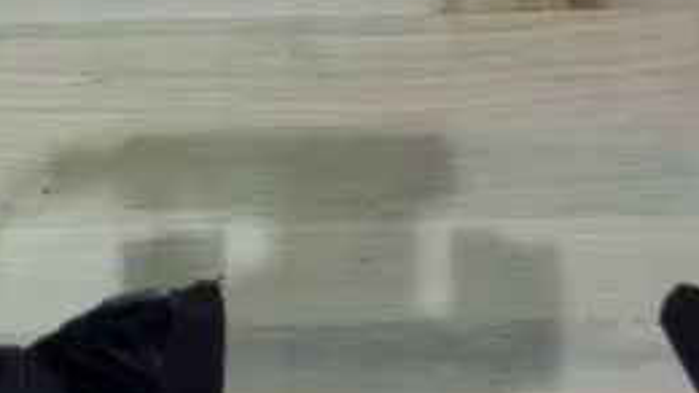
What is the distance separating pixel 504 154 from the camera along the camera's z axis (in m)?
0.450

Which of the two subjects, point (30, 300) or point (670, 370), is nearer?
point (30, 300)

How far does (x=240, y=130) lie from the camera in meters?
0.437

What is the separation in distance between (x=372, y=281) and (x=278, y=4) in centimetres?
13.1

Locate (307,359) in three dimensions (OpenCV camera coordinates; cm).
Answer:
(-1.9, 7.3, 43.9)

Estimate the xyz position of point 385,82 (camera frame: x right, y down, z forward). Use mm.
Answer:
(15, -51, 445)

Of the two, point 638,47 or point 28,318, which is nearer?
point 28,318

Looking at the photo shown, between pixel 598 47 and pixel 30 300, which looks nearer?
pixel 30 300

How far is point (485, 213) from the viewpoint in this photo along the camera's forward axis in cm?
44.9

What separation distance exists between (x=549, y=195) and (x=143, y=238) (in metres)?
0.182

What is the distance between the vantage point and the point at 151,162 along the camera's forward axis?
1.419 ft

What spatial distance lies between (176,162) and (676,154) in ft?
0.730

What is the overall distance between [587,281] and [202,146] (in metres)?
0.182

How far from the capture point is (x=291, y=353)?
0.438m

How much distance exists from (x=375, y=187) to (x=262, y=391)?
105 millimetres

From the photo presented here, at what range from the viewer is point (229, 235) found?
43.6 cm

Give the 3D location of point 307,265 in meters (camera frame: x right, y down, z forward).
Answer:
(-0.019, 0.031, 0.440)

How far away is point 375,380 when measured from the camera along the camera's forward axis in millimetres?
442

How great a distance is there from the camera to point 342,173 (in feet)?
1.450

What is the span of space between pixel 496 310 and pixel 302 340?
3.45 inches

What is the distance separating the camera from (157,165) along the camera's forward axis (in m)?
0.433
